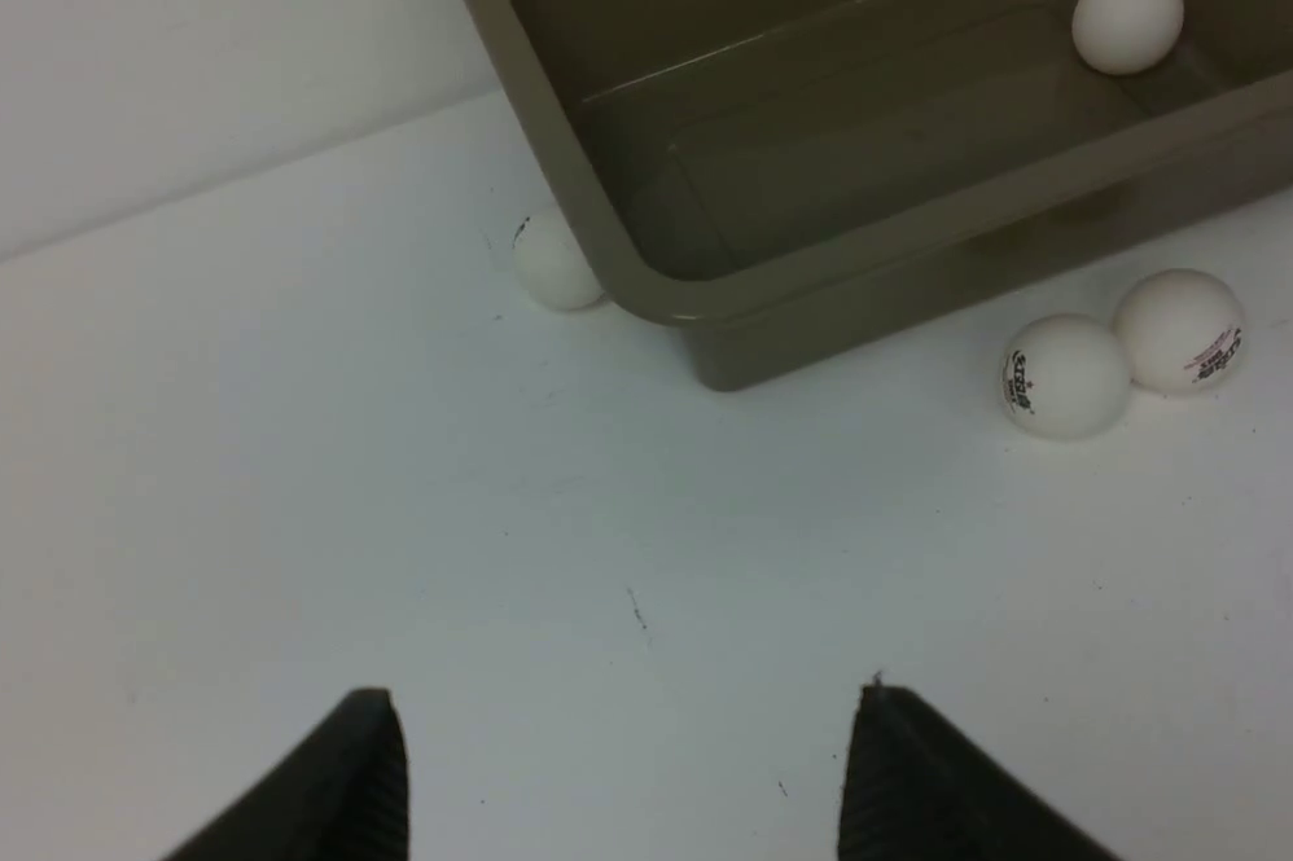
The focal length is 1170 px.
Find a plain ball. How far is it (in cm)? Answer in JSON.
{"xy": [548, 262], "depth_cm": 42.9}
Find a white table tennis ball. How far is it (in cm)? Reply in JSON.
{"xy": [1066, 389], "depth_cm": 37.1}
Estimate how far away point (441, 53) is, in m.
0.502
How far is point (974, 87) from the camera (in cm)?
48.6
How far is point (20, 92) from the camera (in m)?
0.448
